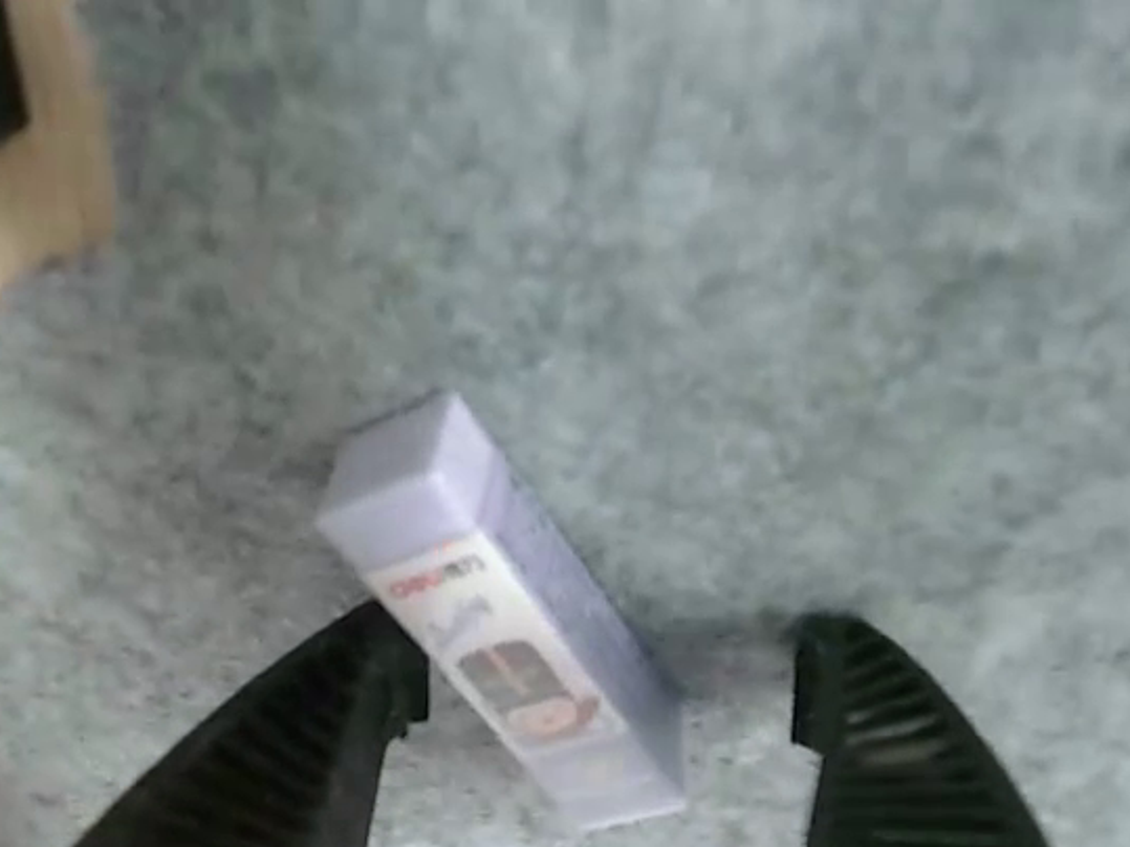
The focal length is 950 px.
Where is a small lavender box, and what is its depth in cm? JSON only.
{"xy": [495, 606], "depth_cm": 11.1}
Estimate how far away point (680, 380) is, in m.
0.099
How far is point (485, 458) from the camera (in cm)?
10.7
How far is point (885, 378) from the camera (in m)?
0.094
